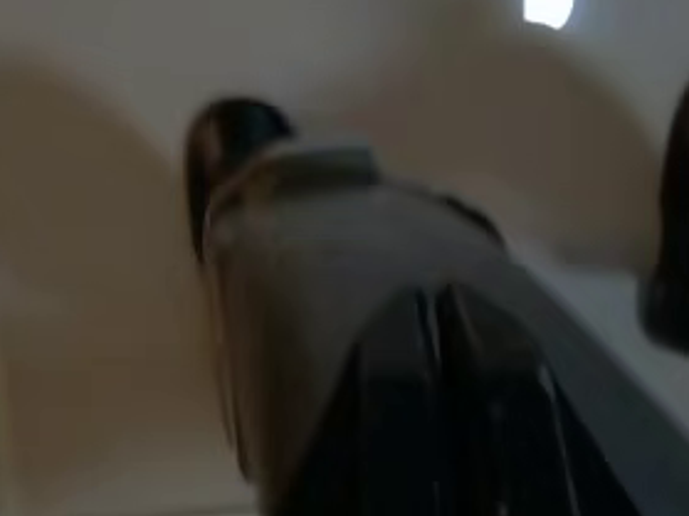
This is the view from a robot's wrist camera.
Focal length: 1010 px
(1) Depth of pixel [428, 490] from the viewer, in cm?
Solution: Around 7.7 centimeters.
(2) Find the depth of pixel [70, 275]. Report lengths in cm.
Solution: That's 59.6 centimeters.
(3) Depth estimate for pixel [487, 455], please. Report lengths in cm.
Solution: Approximately 7.8 centimeters.
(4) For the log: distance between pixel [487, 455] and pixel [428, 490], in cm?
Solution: Straight line: 0.5 centimeters.
